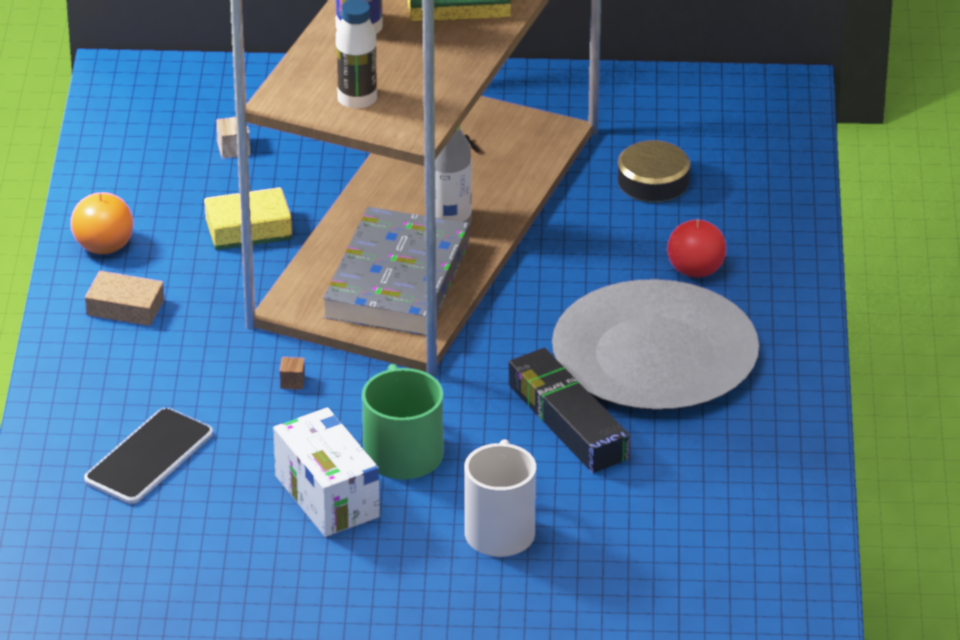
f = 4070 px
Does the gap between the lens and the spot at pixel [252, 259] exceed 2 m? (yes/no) yes
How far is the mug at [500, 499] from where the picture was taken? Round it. about 4.3 m
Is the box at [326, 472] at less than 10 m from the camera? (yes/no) yes
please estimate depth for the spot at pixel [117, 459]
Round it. about 4.4 m
